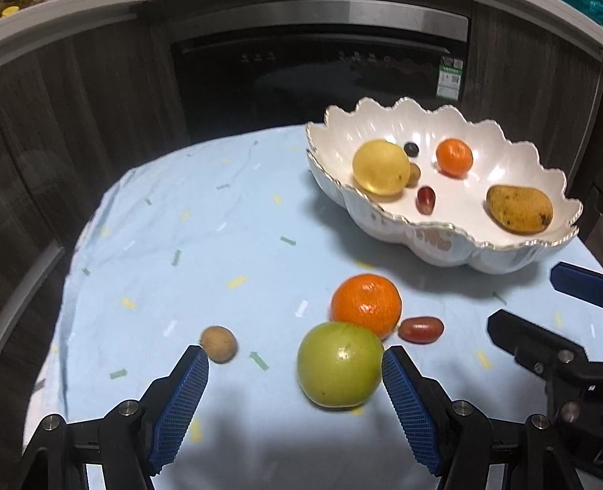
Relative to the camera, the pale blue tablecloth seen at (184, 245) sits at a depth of 251 millimeters.
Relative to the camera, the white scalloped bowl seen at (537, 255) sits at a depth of 155 millimeters.
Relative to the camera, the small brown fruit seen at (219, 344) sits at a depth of 165 millimeters.
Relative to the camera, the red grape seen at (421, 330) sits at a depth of 174 millimeters.
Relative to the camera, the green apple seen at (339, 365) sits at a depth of 131 millimeters.
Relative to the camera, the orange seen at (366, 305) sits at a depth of 167 millimeters.
